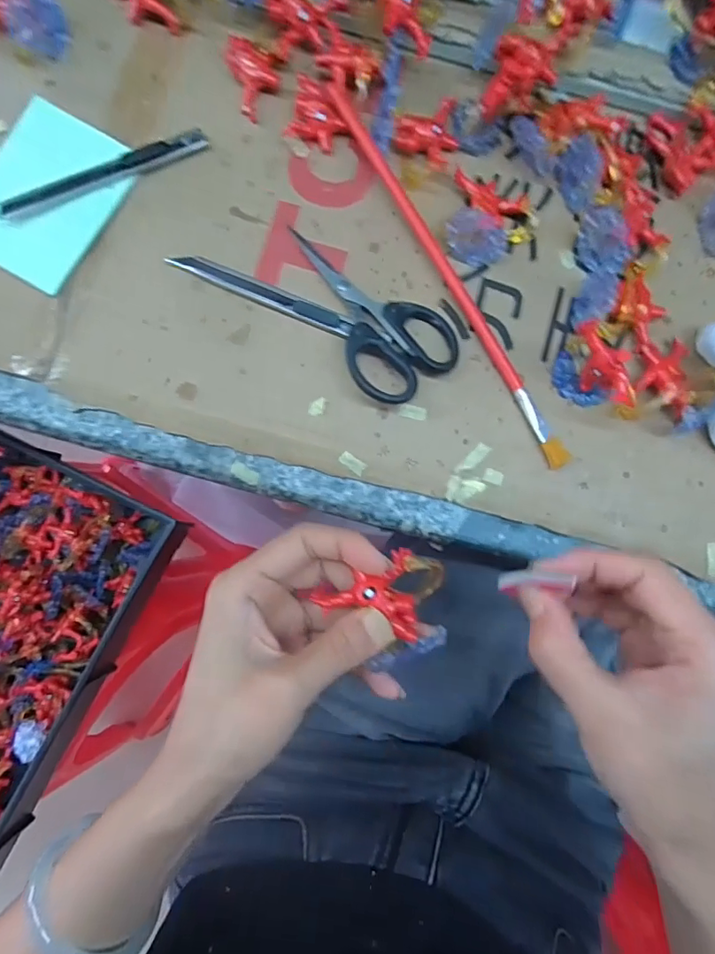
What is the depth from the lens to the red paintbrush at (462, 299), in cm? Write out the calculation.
Opposite edges: (334, 84), (563, 467)
Real size across the line of sight ≈ 26.4 cm
Size in pixels = √((563 − 334)² + (467 − 84)²) = 446 px
Focal length ≈ 520 px
Depth = focal length × real size / size in pixels = 520 × 26.4 / 446 = 30.8 cm
